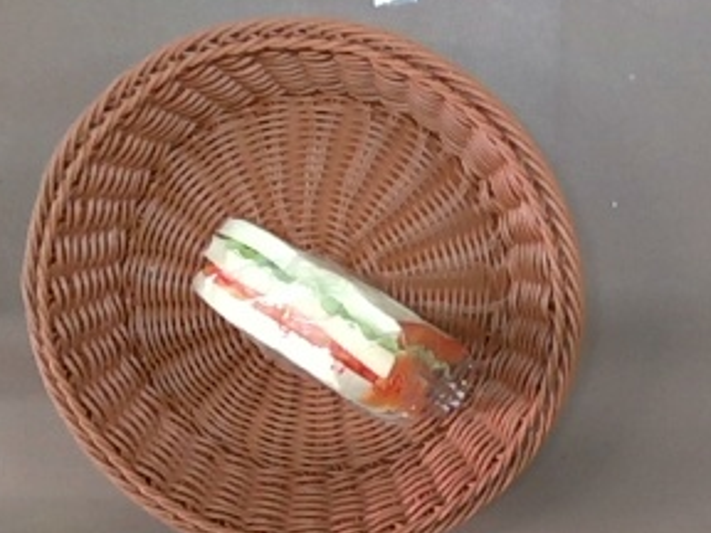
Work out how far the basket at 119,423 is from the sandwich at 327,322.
About 16 centimeters.

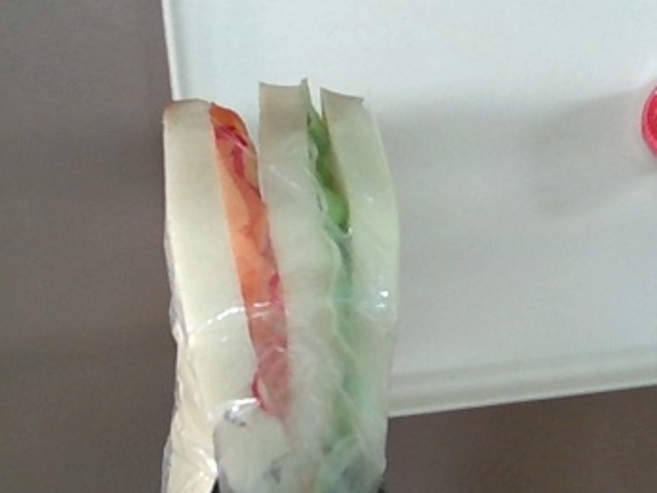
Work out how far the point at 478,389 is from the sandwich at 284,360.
About 29 centimeters.

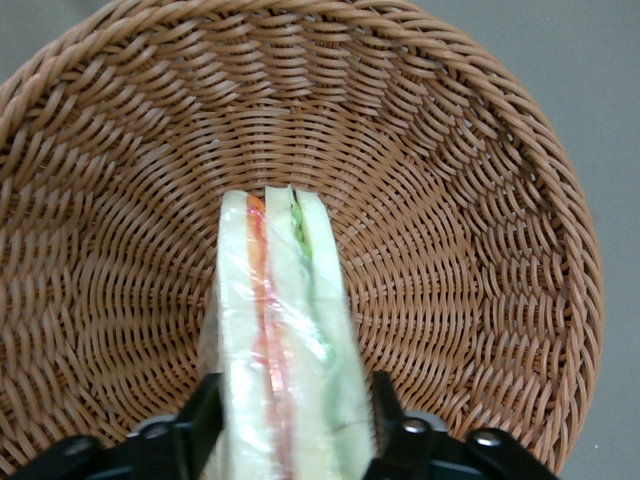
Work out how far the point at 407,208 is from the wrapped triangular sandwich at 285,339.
About 10 centimeters.

